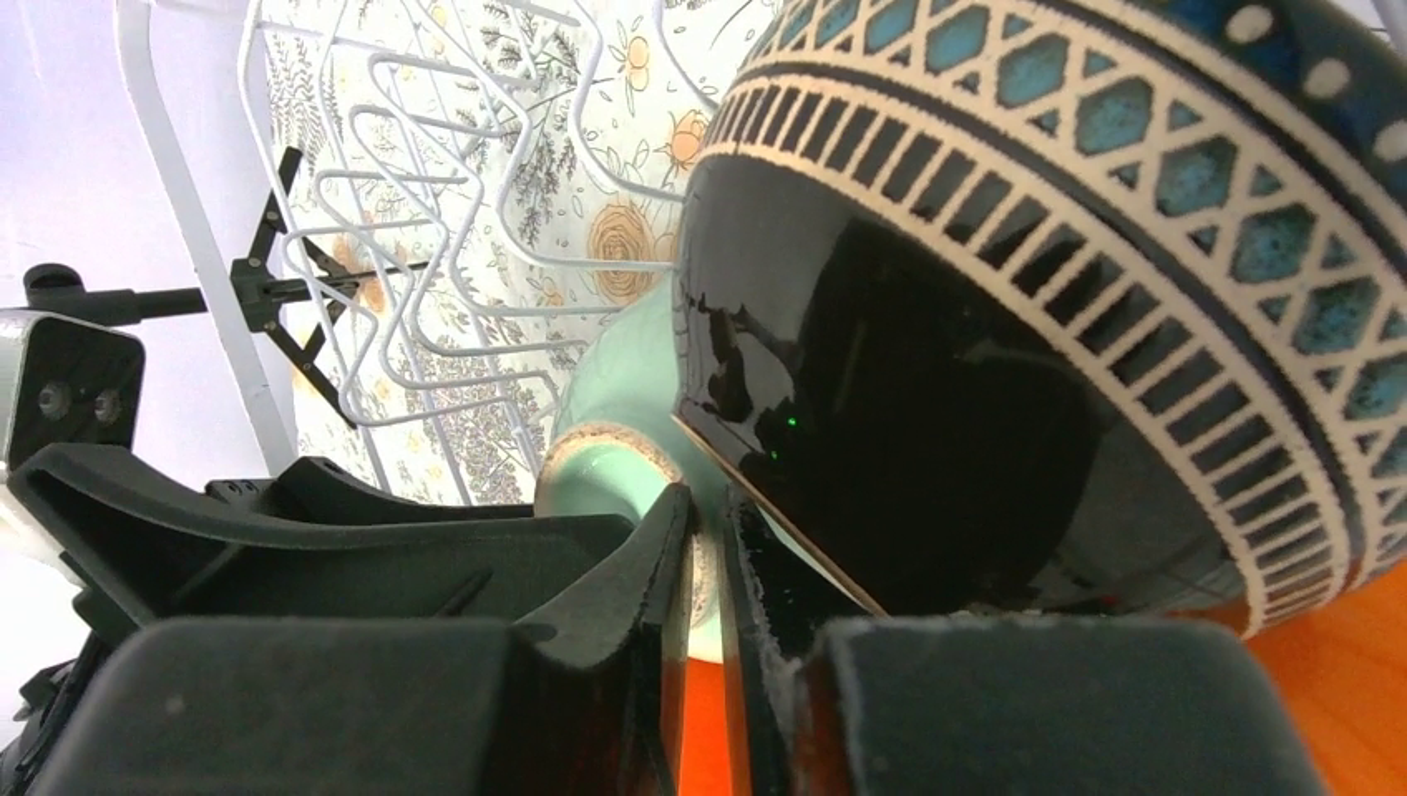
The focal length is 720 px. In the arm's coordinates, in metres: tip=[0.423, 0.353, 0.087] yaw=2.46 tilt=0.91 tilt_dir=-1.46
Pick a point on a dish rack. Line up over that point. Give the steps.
Dish rack: pixel (442, 98)
Going straight down, the gripper lands at: (706, 494)
Gap right in the image ≈ -0.246 m
Gap up in the image ≈ 0.105 m
Image right, in the arm's axes = (cos(yaw), sin(yaw)) = (cos(2.46), sin(2.46)) = (-0.777, 0.630)
Image up, in the arm's axes = (-sin(yaw), cos(yaw)) = (-0.630, -0.777)
Move = gap right × image right + gap up × image up = -0.246 × (-0.777, 0.630) + 0.105 × (-0.630, -0.777) = (0.125, -0.237) m
New position = tip + move = (0.423, 0.353) + (0.125, -0.237) = (0.548, 0.116) m
Distance to move = √(0.125² + (-0.237)²) = 0.268 m
Lined up before the move (within 0.02 m)? 0.268 ≥ 0.02, so no
